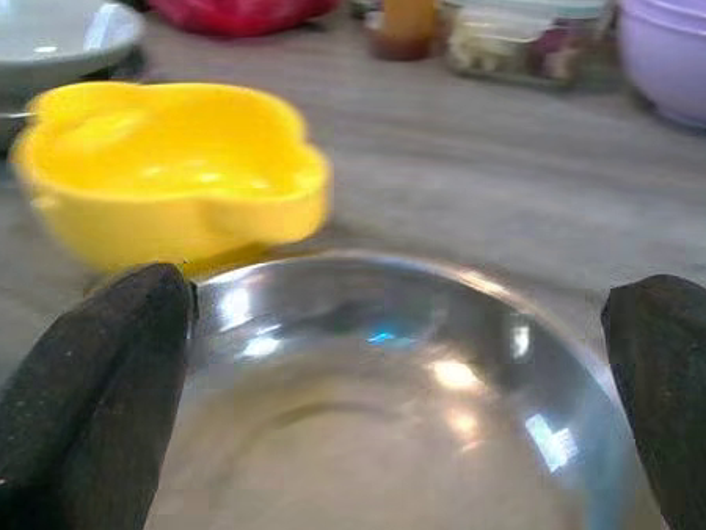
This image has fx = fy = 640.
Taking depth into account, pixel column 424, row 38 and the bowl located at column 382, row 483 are 38.2cm apart.
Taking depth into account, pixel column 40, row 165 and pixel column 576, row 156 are 27.7cm apart.
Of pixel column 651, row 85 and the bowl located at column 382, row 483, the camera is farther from pixel column 651, row 85.
